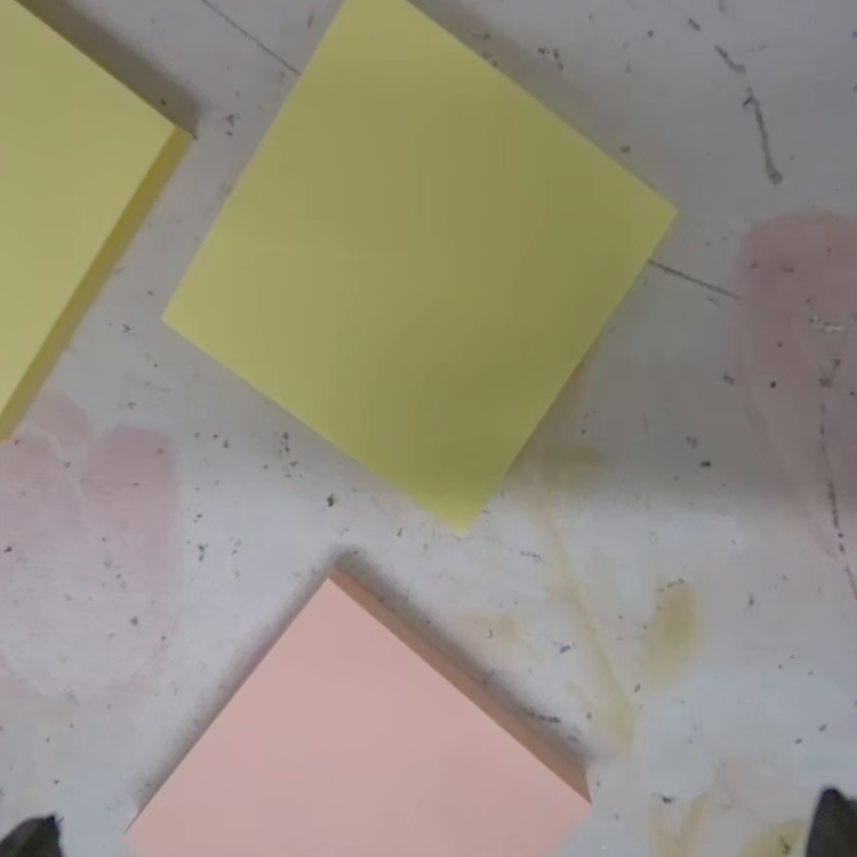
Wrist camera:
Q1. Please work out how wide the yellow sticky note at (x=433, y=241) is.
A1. 7.6 cm

